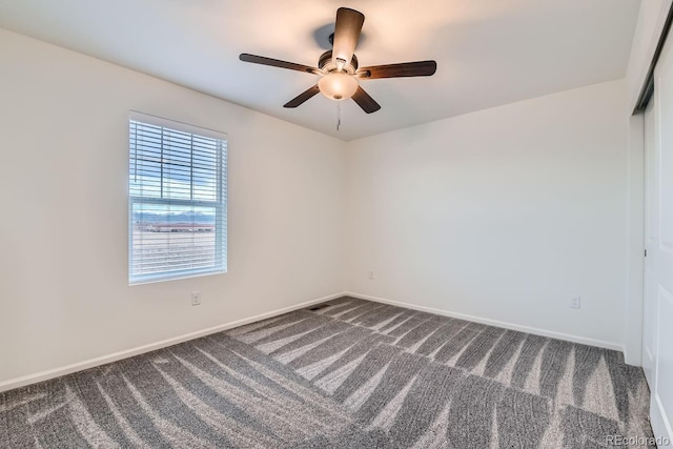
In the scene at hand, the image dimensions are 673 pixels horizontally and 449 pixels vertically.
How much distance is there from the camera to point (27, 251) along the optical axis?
6.79 feet

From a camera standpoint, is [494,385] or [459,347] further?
[459,347]

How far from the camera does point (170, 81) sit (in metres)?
2.73

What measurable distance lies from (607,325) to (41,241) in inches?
185

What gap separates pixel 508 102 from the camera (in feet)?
10.2

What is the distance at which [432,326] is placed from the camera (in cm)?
326

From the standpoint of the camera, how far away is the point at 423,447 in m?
1.52

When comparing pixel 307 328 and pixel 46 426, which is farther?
pixel 307 328

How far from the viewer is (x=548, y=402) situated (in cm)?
190

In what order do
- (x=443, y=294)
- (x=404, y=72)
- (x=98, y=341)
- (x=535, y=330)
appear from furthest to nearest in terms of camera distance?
(x=443, y=294) → (x=535, y=330) → (x=98, y=341) → (x=404, y=72)

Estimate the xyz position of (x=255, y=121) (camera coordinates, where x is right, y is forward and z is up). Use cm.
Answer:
(-95, 341, 120)

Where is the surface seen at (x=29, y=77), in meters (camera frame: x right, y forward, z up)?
(-2.17, 2.08, 1.04)

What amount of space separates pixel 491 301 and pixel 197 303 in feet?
10.4

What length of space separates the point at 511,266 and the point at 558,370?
1116mm

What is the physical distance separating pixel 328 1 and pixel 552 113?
2496 mm

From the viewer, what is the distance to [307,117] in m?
3.59

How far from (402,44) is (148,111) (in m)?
2.23

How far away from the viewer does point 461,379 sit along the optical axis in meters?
2.18

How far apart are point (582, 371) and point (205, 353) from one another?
3.07m

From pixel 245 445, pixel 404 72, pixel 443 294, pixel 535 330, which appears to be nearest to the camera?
pixel 245 445

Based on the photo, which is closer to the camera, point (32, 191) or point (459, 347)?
point (32, 191)

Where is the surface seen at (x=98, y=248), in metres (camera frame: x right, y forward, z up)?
(-1.92, 2.36, -0.19)

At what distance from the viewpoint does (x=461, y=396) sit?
6.44 feet
